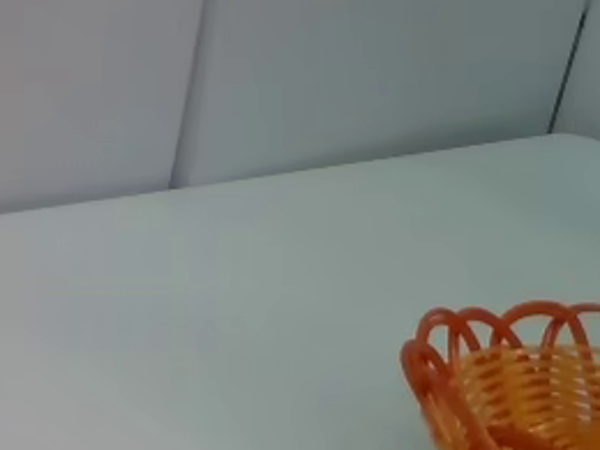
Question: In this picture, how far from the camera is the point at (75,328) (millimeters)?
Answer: 465

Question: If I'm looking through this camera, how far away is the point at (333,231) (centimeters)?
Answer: 61.5

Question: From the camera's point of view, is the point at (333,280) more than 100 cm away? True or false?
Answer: False.

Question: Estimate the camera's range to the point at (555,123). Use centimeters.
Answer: 92.6

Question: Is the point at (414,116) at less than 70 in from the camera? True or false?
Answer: True.

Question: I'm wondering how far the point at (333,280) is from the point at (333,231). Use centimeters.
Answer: 5.8

